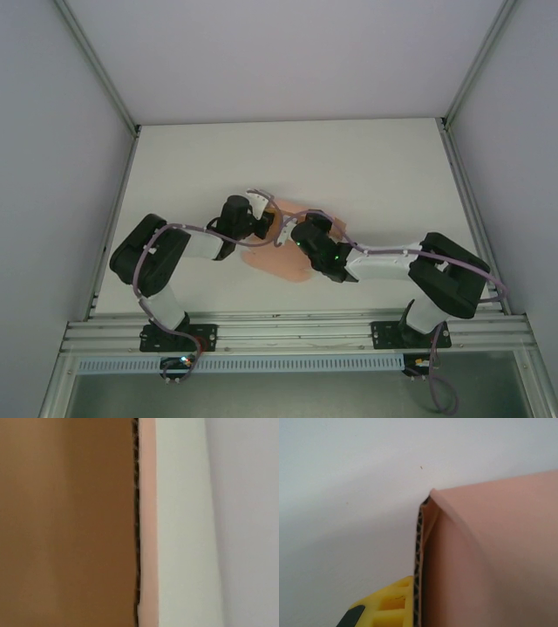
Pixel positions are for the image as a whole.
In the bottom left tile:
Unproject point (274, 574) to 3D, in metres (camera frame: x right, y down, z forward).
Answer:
(0.215, 0.083, 0.557)

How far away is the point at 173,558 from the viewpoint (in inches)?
16.54

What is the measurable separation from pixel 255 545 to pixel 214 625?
15.6 cm

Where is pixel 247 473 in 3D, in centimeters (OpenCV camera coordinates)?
(15.8, -7.2, 51.5)

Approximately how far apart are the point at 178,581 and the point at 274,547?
0.628 ft

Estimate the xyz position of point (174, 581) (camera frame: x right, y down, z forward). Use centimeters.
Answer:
(4.2, 7.0, 42.5)

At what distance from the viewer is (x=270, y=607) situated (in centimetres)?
58.7

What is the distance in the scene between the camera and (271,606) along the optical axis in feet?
1.92

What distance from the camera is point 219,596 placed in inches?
24.28

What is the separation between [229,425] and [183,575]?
0.743 ft

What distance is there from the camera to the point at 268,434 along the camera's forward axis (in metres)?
0.48

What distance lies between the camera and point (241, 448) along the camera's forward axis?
506 mm

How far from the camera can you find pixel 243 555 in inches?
22.39

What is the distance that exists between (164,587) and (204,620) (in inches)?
7.17

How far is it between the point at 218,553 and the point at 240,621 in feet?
0.45

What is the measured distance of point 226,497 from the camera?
0.55 m

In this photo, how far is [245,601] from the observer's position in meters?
0.60
